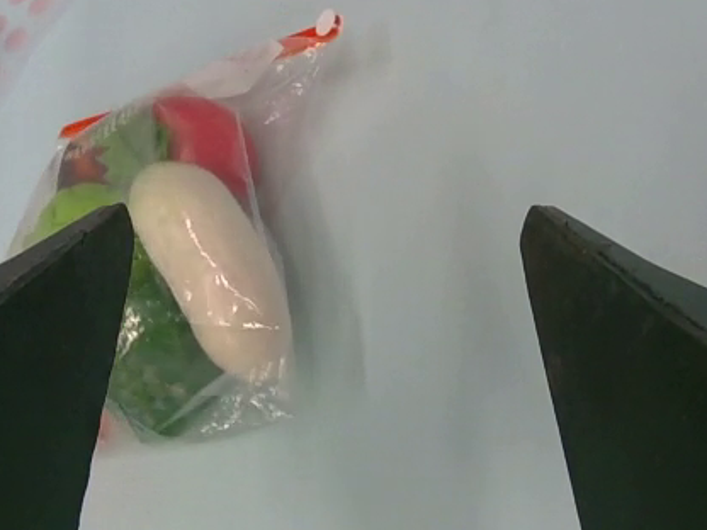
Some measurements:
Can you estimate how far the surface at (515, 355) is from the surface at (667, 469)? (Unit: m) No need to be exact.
0.24 m
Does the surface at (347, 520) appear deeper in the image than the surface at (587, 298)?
yes
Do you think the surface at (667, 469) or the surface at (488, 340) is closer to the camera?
the surface at (667, 469)
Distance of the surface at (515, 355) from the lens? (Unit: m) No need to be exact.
0.33 m
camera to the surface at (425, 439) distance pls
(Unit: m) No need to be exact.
0.33 m
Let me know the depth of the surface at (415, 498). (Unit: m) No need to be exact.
0.32 m
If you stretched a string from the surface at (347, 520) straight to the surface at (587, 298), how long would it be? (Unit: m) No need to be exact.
0.25 m
